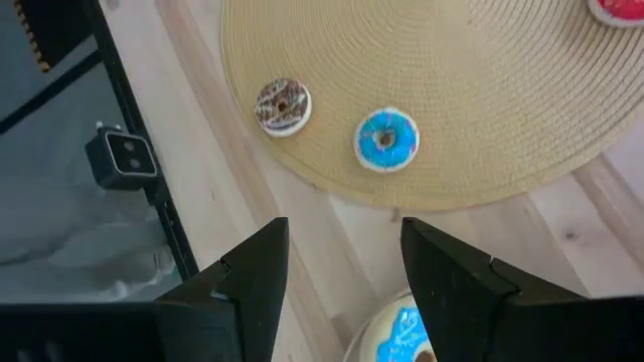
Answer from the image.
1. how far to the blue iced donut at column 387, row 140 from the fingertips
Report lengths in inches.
The gap is 6.4in.
